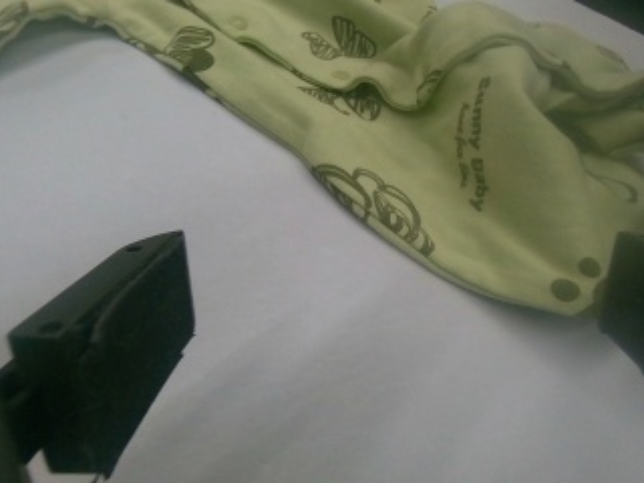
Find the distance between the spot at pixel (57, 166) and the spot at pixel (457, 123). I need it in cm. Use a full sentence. The spot at pixel (57, 166) and the spot at pixel (457, 123) are 15.2 centimetres apart.
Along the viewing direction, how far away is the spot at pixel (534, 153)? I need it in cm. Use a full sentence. The spot at pixel (534, 153) has a depth from the camera of 16.0 centimetres.
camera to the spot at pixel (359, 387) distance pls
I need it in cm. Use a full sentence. The spot at pixel (359, 387) appears at a camera distance of 12.7 centimetres.
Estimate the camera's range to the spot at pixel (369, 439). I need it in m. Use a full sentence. Along the camera's viewing axis, the spot at pixel (369, 439) is 0.118 metres out.
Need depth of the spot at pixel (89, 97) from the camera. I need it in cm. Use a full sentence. Relative to the camera, the spot at pixel (89, 97) sits at a depth of 18.2 centimetres.
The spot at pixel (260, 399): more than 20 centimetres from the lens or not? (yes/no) no
